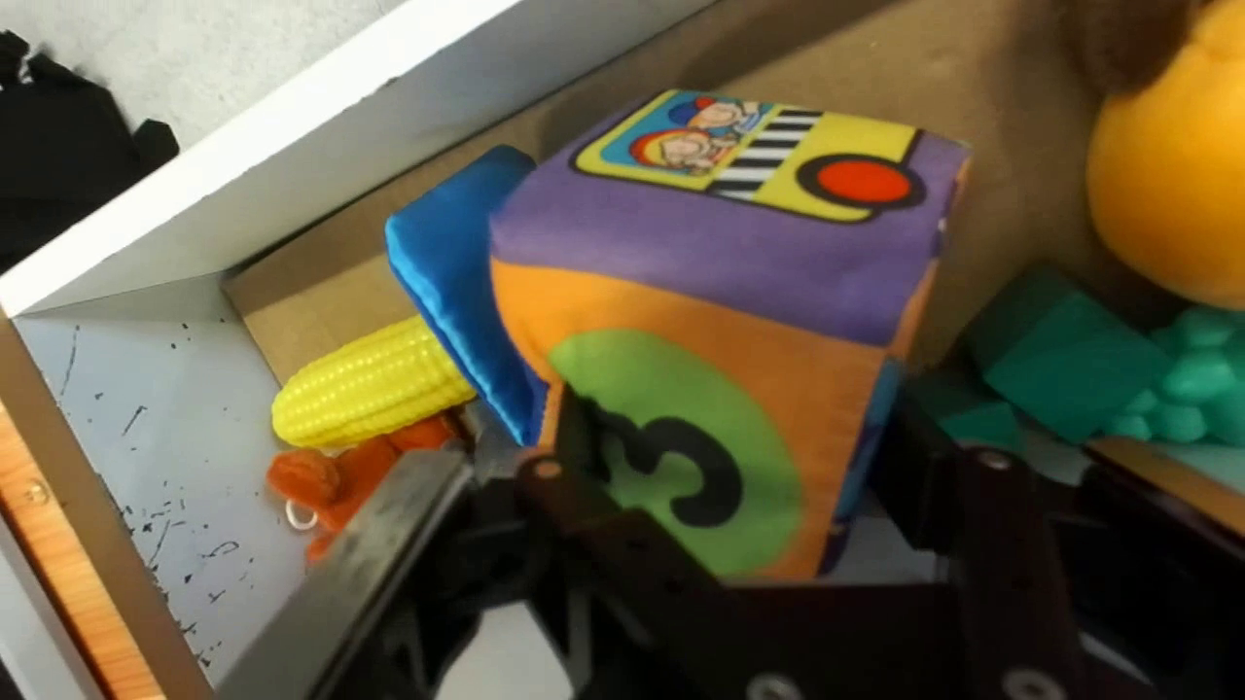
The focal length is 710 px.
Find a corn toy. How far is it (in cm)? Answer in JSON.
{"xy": [375, 384], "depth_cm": 22.4}
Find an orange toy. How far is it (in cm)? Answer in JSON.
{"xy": [360, 475], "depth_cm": 23.6}
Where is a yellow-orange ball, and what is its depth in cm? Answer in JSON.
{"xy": [1177, 165], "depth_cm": 13.3}
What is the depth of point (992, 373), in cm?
17.8
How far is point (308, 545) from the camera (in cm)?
25.1
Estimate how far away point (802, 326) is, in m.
0.12
